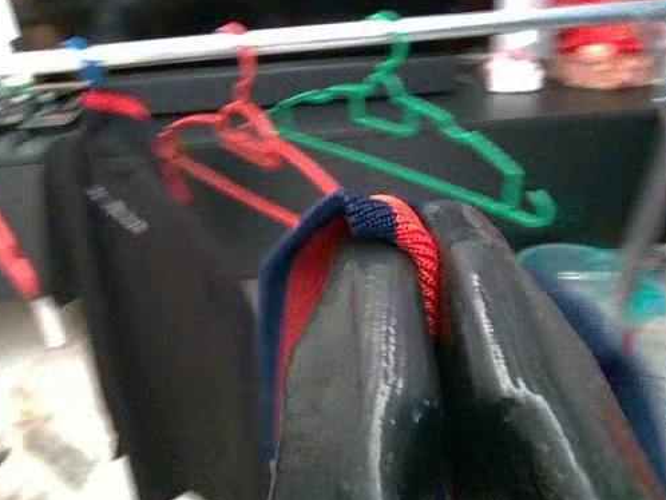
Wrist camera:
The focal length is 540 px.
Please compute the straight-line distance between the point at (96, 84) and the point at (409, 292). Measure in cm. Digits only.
54.6
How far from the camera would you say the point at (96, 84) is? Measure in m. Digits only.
0.526
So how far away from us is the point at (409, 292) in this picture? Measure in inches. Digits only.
2.7
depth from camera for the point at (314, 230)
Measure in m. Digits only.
0.086
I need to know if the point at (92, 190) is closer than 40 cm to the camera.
No.
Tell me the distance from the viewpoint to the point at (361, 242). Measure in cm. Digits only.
7.5
